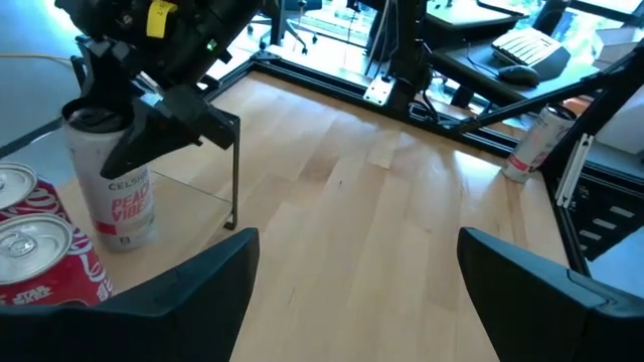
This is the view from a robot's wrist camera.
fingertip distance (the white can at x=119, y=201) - 27.9 cm.
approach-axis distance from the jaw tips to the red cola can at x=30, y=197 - 12.2 cm.
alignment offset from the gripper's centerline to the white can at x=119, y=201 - Left: 20.3 cm, then down: 6.3 cm.
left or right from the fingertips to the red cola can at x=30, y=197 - Left.
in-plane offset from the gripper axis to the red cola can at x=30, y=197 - Left: 22.7 cm, then down: 3.5 cm.
